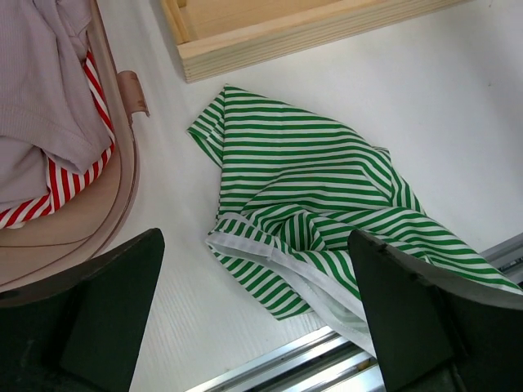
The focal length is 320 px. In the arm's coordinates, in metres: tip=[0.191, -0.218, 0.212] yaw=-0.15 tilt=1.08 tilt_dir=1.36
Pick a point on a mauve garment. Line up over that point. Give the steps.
Mauve garment: at (47, 110)
Spot straight below the gripper: (241, 253)
Offset right in the image ≈ -0.168 m
Offset up in the image ≈ 0.114 m
Image right, in the arm's axes = (cos(yaw), sin(yaw)) = (cos(-0.15), sin(-0.15)) = (0.989, -0.149)
Image up, in the arm's axes = (-sin(yaw), cos(yaw)) = (0.149, 0.989)
Move = offset right × image right + offset up × image up = -0.168 × (0.989, -0.149) + 0.114 × (0.149, 0.989) = (-0.149, 0.138) m
Target = tip + move = (0.191, -0.218) + (-0.149, 0.138) = (0.042, -0.080) m
Distance to move = √((-0.149)² + 0.138²) = 0.203 m
Lined up already (within 0.02 m)? 0.203 ≥ 0.02, so no
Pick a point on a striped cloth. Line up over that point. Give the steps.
Striped cloth: at (304, 181)
Spot straight below the gripper: (241, 253)
Offset right in the image ≈ 0.064 m
Offset up in the image ≈ 0.075 m
Image right, in the arm's axes = (cos(yaw), sin(yaw)) = (cos(-0.15), sin(-0.15)) = (0.989, -0.149)
Image up, in the arm's axes = (-sin(yaw), cos(yaw)) = (0.149, 0.989)
Move = offset right × image right + offset up × image up = 0.064 × (0.989, -0.149) + 0.075 × (0.149, 0.989) = (0.074, 0.065) m
Target = tip + move = (0.191, -0.218) + (0.074, 0.065) = (0.265, -0.153) m
Distance to move = √(0.074² + 0.065²) = 0.098 m
Lined up already (within 0.02 m)? 0.098 ≥ 0.02, so no
